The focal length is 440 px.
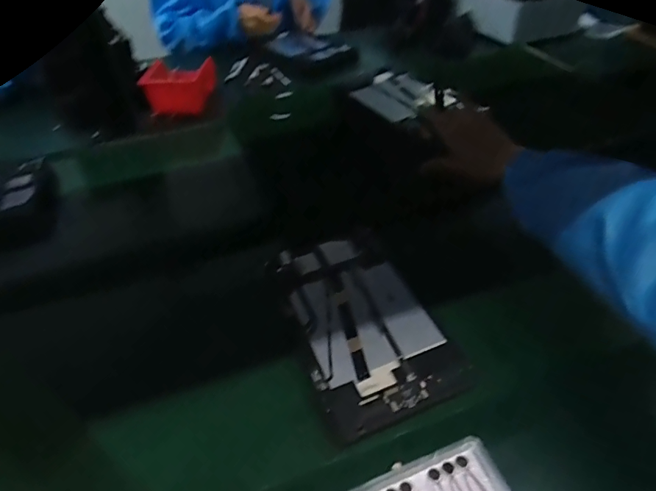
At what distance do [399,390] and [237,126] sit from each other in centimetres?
61.3

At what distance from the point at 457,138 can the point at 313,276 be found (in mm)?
286

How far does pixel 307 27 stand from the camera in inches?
45.01

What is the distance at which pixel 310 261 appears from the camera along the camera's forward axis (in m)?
0.531

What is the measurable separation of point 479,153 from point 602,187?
0.543 ft

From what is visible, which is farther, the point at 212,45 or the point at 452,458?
the point at 212,45

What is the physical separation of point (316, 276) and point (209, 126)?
45.5 cm

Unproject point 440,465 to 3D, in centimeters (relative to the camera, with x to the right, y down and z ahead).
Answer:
(8.6, 16.7, 33.1)

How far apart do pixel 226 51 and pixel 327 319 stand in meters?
0.858

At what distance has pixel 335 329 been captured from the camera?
0.459 metres

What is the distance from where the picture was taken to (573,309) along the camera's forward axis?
1.710 ft

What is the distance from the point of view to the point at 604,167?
17.48 inches

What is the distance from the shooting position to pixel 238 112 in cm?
84.1

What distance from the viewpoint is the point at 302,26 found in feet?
3.781

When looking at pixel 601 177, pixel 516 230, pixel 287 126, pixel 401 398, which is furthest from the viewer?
pixel 287 126

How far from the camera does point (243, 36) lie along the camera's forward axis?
1.061 metres

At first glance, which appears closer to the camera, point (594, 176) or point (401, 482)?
point (401, 482)

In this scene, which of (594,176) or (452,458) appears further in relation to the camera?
(594,176)

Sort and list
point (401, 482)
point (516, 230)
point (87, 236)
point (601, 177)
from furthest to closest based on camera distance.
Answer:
point (87, 236) → point (516, 230) → point (601, 177) → point (401, 482)

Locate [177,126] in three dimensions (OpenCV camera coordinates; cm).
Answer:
(-28.9, -22.9, 83.7)

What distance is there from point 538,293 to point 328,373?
289 millimetres

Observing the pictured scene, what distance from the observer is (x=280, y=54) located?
3.401ft

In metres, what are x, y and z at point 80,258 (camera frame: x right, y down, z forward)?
(-0.369, 0.019, 0.649)
